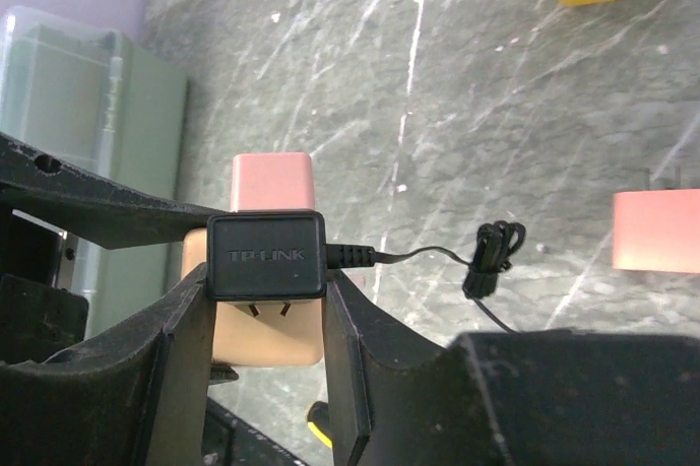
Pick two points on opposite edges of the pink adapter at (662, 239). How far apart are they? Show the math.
Real size ≈ 4.1 cm
Opposite edges: (662, 190), (662, 271)
Size in the image = 271 − 190 = 81 px
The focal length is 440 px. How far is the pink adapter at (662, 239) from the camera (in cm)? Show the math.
Depth = focal length × real size / size in the image = 440 × 4.1 / 81 = 22.3 cm
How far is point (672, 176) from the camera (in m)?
0.242
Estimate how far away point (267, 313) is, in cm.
17.0
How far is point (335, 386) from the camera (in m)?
0.107
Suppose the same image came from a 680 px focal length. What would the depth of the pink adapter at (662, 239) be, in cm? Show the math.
Depth = focal length × real size / size in the image = 680 × 4.1 / 81 = 34.4 cm
